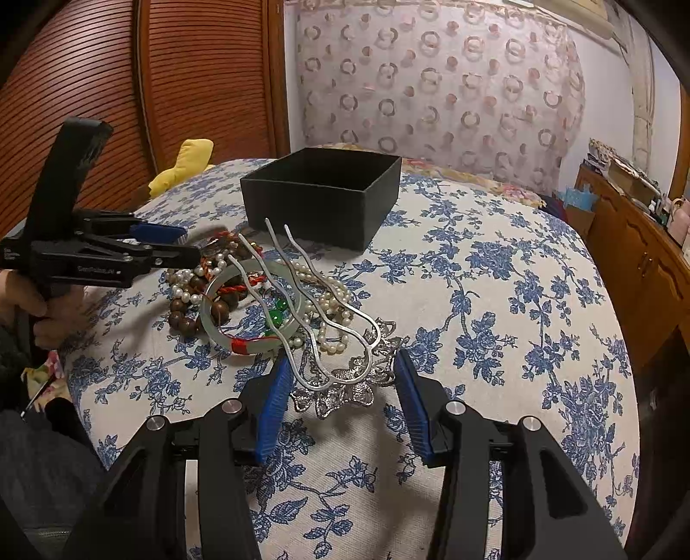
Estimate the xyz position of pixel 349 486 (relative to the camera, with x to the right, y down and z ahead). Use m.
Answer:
(0.003, 0.092, 0.100)

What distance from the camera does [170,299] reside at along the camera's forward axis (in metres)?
0.191

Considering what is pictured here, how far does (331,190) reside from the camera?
0.198 m

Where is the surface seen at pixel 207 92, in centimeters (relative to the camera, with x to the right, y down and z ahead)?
(-55.7, -81.0, 75.0)

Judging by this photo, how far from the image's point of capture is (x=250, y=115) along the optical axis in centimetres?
103.6

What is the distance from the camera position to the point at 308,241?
0.801ft

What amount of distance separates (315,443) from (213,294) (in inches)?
4.73

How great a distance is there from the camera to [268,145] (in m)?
1.248

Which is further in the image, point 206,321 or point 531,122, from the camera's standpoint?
point 531,122

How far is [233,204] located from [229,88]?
3.300 ft

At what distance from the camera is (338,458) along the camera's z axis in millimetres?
111

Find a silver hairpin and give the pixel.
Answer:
(371, 356)

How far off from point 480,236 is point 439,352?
16.3 cm

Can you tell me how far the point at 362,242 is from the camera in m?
0.221

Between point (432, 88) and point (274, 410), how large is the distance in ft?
7.181

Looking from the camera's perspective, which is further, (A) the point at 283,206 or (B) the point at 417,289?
(A) the point at 283,206

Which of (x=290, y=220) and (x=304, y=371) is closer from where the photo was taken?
(x=304, y=371)

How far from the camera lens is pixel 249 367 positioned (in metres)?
0.149
